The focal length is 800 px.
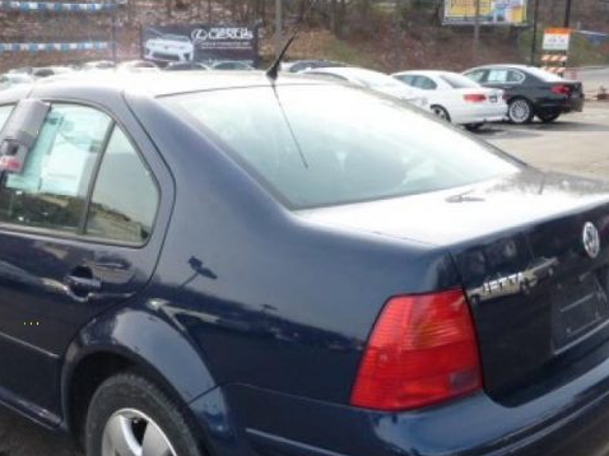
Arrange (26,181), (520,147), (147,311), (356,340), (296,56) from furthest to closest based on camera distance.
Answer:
(296,56) > (520,147) > (26,181) > (147,311) > (356,340)

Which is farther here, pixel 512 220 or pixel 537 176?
pixel 537 176

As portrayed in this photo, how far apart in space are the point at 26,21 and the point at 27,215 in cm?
4583

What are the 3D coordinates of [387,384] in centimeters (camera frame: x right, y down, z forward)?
(21, 40, 204)

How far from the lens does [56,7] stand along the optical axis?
46.2 metres

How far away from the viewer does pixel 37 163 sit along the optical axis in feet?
10.1

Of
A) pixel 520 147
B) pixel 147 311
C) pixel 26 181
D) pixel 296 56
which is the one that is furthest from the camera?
pixel 296 56

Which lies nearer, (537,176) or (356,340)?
(356,340)

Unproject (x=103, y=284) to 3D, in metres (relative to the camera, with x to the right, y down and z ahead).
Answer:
(-0.66, 0.19, 2.59)

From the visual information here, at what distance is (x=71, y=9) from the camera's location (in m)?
46.6

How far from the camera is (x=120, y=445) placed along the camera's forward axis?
2637mm

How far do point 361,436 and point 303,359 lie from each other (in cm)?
25

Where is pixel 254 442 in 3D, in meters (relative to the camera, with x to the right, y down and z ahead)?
(-0.14, 0.60, 2.22)

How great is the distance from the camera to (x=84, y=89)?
3.00m

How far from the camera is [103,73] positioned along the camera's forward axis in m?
3.32

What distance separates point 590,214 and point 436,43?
57670 millimetres

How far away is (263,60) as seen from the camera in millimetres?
41818

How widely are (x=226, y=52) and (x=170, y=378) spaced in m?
32.9

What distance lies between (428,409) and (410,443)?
0.11 metres

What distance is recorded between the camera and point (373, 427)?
2033 mm

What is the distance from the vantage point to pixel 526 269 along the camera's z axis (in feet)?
7.46

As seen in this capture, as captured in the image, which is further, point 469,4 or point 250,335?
point 469,4

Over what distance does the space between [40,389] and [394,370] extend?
156cm
